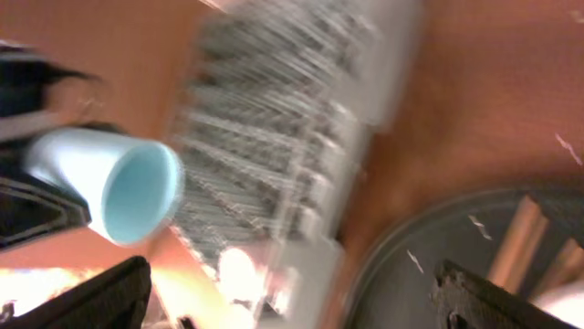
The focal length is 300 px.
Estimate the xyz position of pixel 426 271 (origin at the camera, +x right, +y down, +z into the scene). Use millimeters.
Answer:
(134, 105, 286)

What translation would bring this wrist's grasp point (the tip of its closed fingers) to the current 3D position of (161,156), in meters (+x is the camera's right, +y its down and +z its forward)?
(-0.090, -0.040, 0.113)

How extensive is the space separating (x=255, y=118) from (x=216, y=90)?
142 mm

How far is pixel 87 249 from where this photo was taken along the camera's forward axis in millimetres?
777

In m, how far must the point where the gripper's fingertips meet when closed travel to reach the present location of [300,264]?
0.26

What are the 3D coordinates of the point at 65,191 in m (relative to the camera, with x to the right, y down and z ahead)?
(-0.147, 0.018, 0.192)

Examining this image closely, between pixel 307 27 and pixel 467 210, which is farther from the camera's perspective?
pixel 307 27

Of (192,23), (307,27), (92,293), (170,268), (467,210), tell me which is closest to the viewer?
(92,293)

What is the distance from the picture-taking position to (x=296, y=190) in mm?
321

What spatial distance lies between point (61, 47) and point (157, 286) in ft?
2.08

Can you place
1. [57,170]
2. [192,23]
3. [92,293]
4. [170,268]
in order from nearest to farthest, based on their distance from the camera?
[92,293]
[57,170]
[170,268]
[192,23]

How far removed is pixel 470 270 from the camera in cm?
25.9

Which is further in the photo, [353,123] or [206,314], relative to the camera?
[206,314]

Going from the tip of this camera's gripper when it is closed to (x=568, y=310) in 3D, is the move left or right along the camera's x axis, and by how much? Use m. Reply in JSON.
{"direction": "right", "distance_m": 0.191}

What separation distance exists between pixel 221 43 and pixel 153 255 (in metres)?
0.63

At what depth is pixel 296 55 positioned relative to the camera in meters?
0.43

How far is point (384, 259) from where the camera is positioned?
1.040ft

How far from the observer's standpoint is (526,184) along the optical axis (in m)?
0.24

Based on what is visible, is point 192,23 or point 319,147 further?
point 192,23

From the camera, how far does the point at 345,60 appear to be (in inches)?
12.71

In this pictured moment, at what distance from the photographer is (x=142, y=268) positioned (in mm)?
90

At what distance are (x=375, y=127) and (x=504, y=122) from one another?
0.14 metres

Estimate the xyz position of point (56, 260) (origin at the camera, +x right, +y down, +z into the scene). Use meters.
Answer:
(-0.590, 0.242, 0.741)

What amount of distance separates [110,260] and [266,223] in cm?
60.0

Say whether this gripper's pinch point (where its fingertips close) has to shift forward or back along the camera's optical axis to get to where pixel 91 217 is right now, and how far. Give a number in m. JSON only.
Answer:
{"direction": "forward", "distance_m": 0.093}

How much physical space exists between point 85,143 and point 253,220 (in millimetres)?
318

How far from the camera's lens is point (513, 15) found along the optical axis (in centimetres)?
28.0
